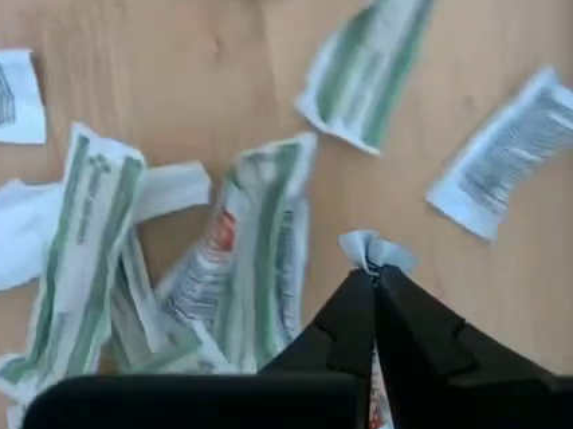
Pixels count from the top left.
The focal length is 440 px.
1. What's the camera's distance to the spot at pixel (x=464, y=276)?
15.4 centimeters.
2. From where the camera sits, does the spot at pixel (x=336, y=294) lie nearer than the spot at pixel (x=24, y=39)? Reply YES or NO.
YES.
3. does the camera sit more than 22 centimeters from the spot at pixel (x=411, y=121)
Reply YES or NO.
NO.
